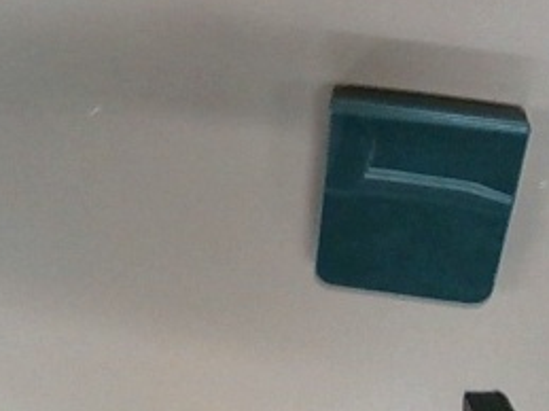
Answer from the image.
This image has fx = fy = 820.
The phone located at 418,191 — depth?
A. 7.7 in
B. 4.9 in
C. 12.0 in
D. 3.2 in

C

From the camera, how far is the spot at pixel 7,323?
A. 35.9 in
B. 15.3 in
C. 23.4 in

B

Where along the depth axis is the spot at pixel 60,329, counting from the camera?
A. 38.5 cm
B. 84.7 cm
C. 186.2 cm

A

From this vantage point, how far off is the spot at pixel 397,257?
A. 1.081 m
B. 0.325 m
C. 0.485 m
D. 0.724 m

B

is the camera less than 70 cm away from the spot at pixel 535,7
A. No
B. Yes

B

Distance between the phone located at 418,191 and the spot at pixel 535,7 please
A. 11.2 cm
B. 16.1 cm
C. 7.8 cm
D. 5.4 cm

C

